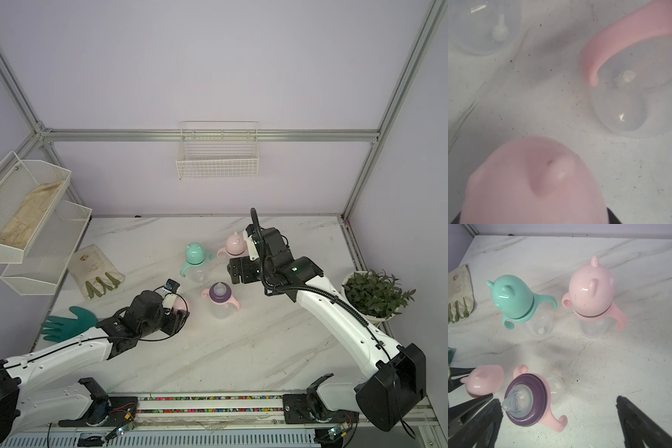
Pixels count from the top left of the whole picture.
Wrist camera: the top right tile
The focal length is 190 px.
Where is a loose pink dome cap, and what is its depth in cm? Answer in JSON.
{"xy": [535, 209], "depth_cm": 6.1}
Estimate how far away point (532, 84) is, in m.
0.200
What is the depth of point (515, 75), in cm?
20.1
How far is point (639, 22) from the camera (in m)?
0.092
